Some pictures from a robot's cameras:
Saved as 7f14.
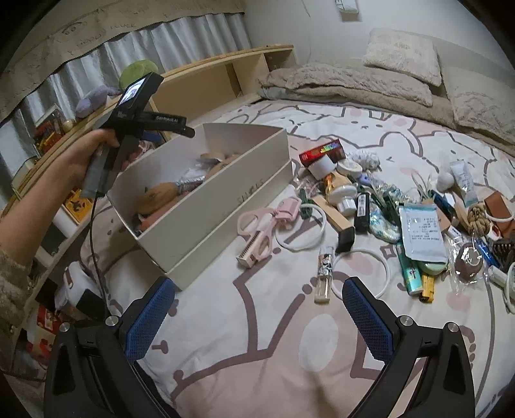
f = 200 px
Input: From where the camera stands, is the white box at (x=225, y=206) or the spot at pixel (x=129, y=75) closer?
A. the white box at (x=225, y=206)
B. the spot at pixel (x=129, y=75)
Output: A. the white box at (x=225, y=206)
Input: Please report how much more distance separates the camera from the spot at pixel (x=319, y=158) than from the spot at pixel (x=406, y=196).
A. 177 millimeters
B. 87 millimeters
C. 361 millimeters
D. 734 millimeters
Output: B. 87 millimeters
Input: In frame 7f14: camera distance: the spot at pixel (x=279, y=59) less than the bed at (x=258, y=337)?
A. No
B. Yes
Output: A. No
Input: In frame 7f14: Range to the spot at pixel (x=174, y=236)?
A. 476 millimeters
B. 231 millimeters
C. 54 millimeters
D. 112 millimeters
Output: B. 231 millimeters
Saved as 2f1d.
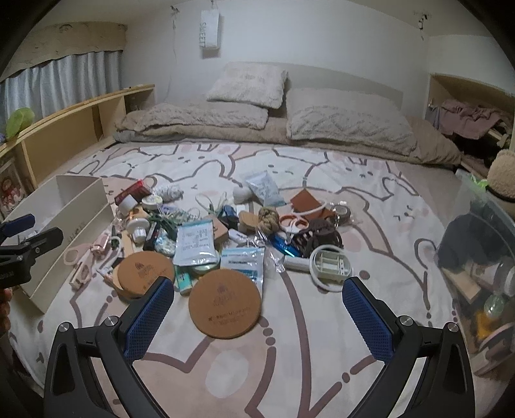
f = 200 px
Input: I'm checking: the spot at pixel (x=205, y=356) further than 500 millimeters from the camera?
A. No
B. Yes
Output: A. No
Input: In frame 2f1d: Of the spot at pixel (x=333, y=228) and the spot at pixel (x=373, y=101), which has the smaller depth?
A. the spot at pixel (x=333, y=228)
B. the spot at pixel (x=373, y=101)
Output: A. the spot at pixel (x=333, y=228)
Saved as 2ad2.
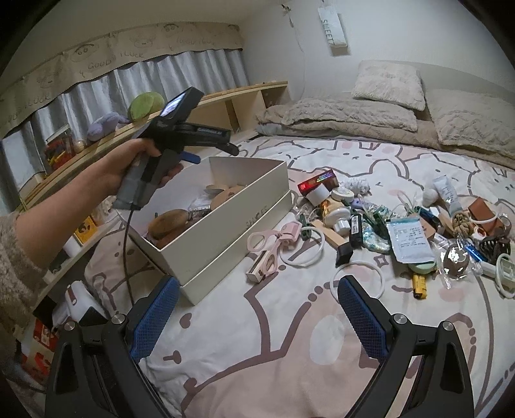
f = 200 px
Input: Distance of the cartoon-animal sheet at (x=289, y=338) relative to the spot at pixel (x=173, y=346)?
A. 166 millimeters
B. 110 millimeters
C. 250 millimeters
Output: A. 166 millimeters
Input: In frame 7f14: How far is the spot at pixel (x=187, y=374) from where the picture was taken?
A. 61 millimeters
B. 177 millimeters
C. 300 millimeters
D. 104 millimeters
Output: B. 177 millimeters
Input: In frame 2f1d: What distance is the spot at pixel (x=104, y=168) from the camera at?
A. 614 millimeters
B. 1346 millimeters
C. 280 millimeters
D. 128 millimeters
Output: A. 614 millimeters
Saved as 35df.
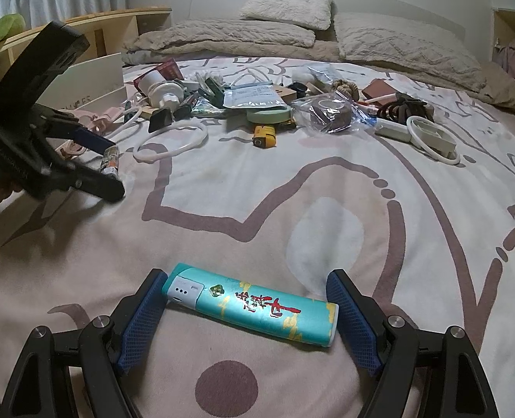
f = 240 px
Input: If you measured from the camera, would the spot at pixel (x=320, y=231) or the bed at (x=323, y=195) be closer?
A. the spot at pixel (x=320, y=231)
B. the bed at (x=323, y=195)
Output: A. the spot at pixel (x=320, y=231)
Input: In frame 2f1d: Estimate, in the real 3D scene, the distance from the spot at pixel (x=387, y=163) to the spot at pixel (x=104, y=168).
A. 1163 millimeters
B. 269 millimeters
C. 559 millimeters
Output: A. 1163 millimeters
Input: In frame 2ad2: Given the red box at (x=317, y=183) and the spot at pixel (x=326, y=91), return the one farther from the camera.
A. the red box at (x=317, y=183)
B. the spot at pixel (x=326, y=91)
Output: B. the spot at pixel (x=326, y=91)
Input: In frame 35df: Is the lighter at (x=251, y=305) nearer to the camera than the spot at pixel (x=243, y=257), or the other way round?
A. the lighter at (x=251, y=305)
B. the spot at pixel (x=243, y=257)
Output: A. the lighter at (x=251, y=305)
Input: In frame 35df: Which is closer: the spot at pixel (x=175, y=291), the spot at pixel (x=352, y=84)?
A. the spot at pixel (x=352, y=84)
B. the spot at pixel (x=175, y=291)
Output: B. the spot at pixel (x=175, y=291)
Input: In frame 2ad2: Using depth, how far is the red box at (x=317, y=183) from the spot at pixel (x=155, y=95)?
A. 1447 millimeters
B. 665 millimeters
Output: B. 665 millimeters
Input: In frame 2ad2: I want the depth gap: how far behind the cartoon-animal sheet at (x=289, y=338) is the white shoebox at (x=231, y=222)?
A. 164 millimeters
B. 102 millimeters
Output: B. 102 millimeters
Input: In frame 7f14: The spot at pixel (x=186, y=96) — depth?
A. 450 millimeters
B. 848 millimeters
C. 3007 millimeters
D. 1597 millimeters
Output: B. 848 millimeters
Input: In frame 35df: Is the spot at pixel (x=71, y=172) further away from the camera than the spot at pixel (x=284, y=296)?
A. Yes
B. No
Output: A. Yes
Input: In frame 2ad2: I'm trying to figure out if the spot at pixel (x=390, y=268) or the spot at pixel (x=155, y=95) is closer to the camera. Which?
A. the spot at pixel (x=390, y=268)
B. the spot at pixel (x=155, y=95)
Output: A. the spot at pixel (x=390, y=268)
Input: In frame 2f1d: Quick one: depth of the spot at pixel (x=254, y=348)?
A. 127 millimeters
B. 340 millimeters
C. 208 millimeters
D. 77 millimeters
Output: C. 208 millimeters
